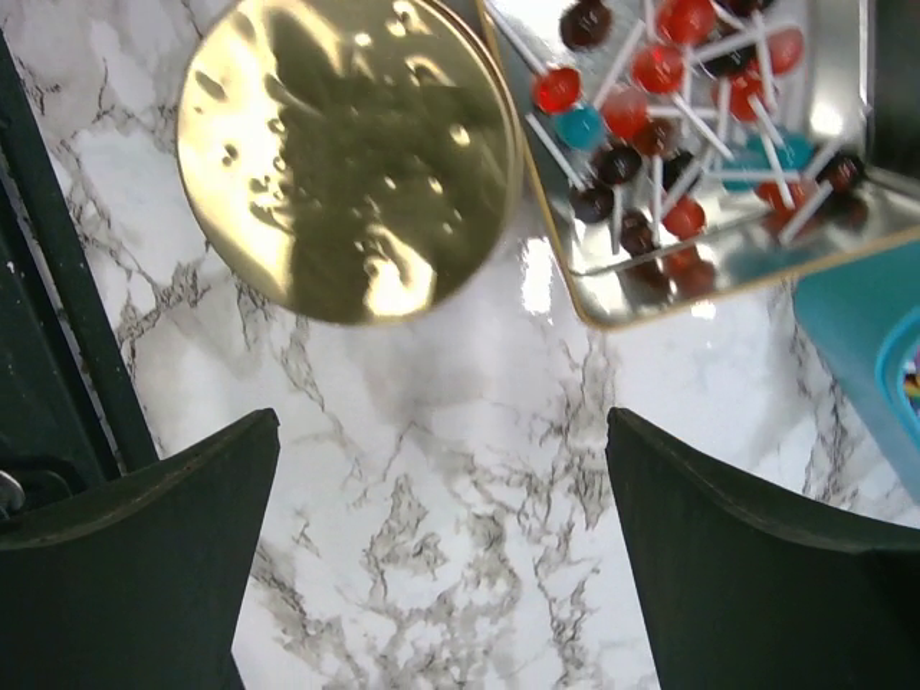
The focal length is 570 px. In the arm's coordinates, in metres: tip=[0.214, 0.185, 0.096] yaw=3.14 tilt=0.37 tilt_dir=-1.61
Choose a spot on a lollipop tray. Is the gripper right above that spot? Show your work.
Lollipop tray: pixel (828, 201)
Spot straight below the gripper: (444, 294)
Offset right in the image ≈ 0.134 m
Offset up in the image ≈ 0.038 m
Image right, in the arm's axes = (cos(yaw), sin(yaw)) = (cos(3.14), sin(3.14)) = (-1.000, 0.002)
Image up, in the arm's axes = (-sin(yaw), cos(yaw)) = (-0.002, -1.000)
Move = offset right × image right + offset up × image up = 0.134 × (-1.000, 0.002) + 0.038 × (-0.002, -1.000) = (-0.134, -0.038) m
Goal = tip + move = (0.214, 0.185) + (-0.134, -0.038) = (0.080, 0.147) m
Distance to move = √((-0.134)² + (-0.038)²) = 0.139 m
Lined up (within 0.02 m)? 0.139 ≥ 0.02, so no
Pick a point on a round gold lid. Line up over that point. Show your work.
Round gold lid: pixel (352, 164)
Spot straight below the gripper: (444, 294)
Offset right in the image ≈ -0.020 m
Offset up in the image ≈ 0.063 m
Image right, in the arm's axes = (cos(yaw), sin(yaw)) = (cos(3.14), sin(3.14)) = (-1.000, 0.002)
Image up, in the arm's axes = (-sin(yaw), cos(yaw)) = (-0.002, -1.000)
Move = offset right × image right + offset up × image up = -0.020 × (-1.000, 0.002) + 0.063 × (-0.002, -1.000) = (0.020, -0.063) m
Goal = tip + move = (0.214, 0.185) + (0.020, -0.063) = (0.234, 0.122) m
Distance to move = √(0.020² + (-0.063)²) = 0.066 m
Lined up to begin with (within 0.02 m)? 0.066 ≥ 0.02, so no
